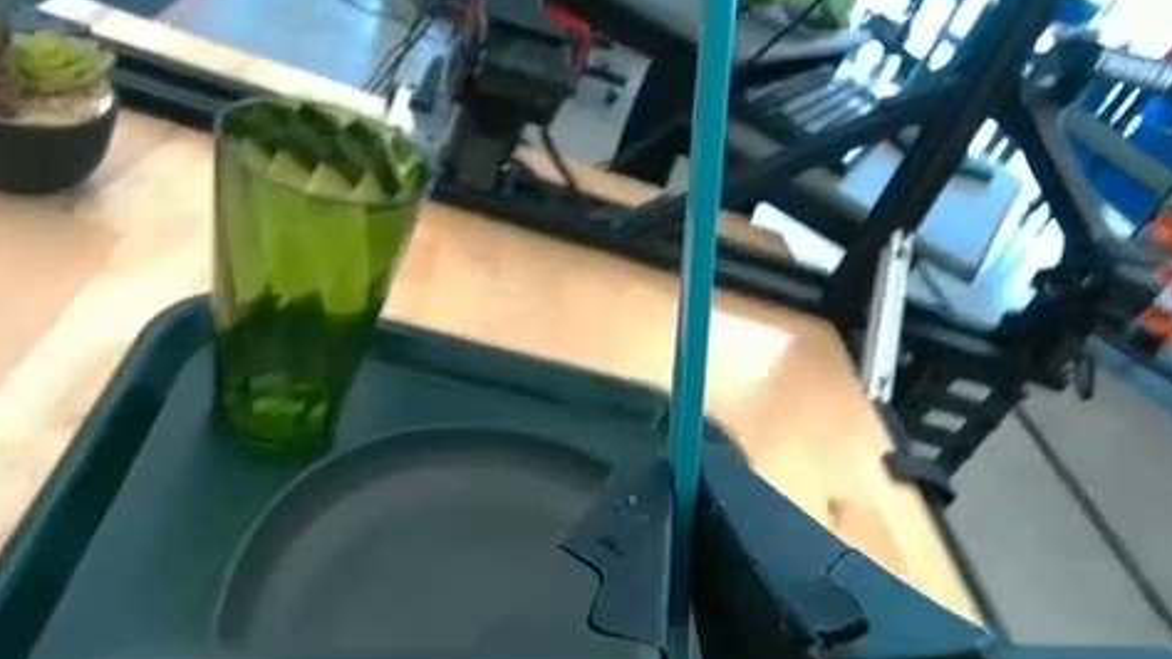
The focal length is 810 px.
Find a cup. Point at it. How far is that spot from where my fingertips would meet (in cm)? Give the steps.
Where the fingertips would meet: pixel (670, 495), depth ≈ 11.0 cm
Cup: pixel (296, 283), depth ≈ 34.7 cm
Forward = object depth − fingertip depth = 34.7 − 11.0 = 23.7 cm
Right of the fingertips ≈ -14.0 cm
Down from the fingertips ≈ -5.0 cm
Straight-line distance = √(forward² + right² + down²) = √(23.7² + (-14.0)² + (-5.0)²) = 28.0 cm
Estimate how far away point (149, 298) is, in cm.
45.9
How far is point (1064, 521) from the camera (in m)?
2.258
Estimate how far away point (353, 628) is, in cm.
34.0
